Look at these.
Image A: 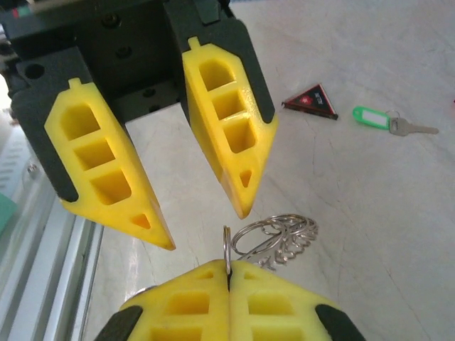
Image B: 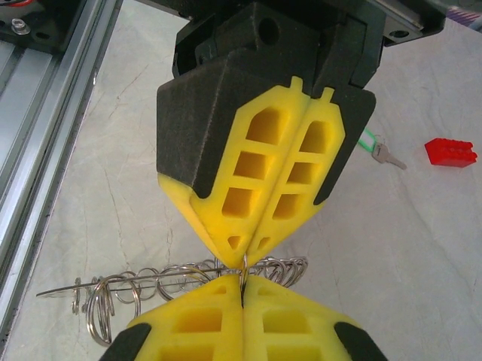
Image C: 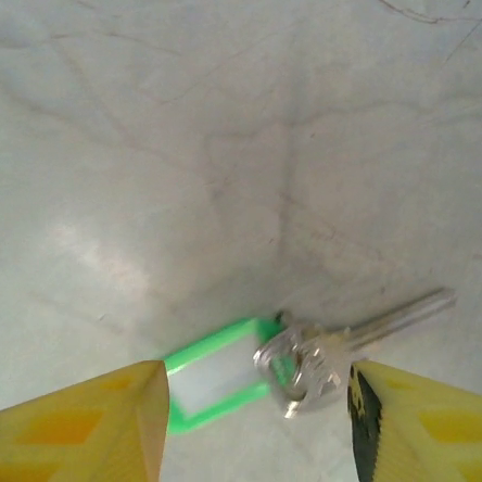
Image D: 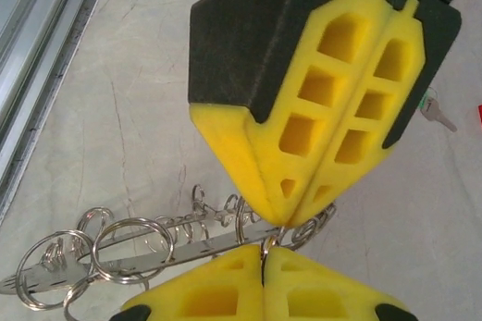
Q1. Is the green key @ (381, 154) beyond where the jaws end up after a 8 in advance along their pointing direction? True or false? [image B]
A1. True.

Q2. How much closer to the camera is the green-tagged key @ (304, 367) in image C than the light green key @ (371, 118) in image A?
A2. 8.4 in.

